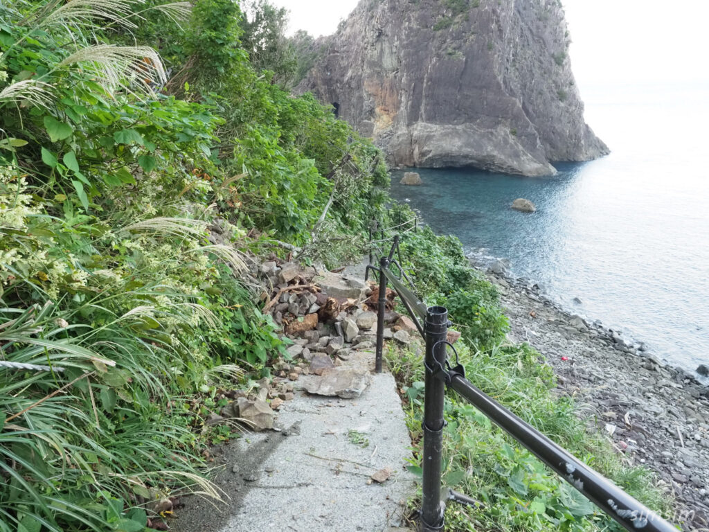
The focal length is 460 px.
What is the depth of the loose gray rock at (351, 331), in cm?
436.7
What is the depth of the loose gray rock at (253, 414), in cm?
285.5
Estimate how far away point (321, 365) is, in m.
3.765
